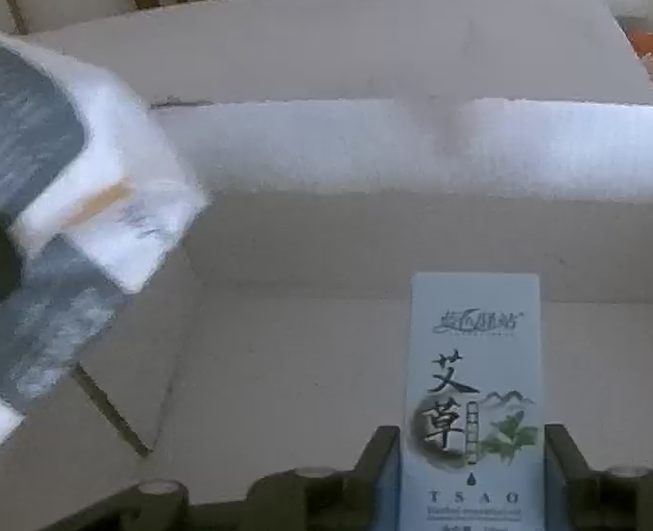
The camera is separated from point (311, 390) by 314 millimeters.
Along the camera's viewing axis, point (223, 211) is 323 millimeters out.
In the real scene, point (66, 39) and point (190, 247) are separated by 373 millimeters, point to point.
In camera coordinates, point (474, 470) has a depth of 125 millimeters.
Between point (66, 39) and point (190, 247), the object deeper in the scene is point (66, 39).
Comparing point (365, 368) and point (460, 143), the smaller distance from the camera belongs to point (460, 143).
